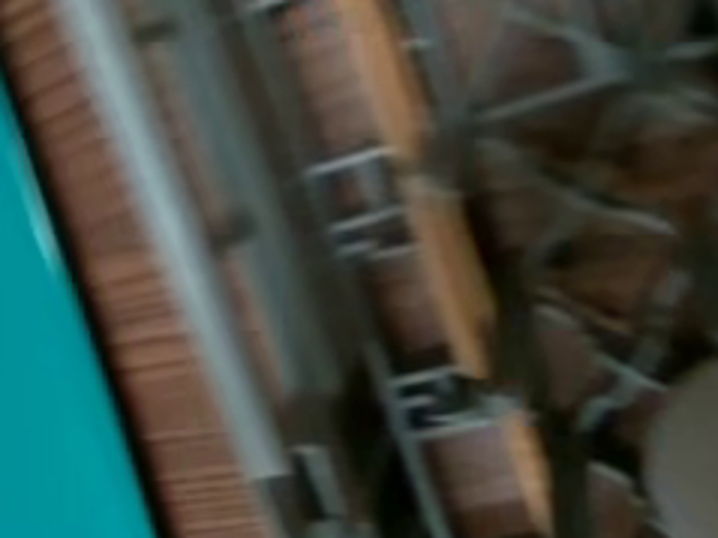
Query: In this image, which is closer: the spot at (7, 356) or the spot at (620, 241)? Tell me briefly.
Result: Pretty sure it's the spot at (620, 241).
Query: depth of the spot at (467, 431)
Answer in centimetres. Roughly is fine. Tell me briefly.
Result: It's 32cm away.
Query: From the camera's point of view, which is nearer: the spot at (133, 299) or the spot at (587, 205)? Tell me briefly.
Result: That would be the spot at (587, 205).
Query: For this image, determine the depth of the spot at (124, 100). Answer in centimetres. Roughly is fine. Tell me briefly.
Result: Around 21cm.
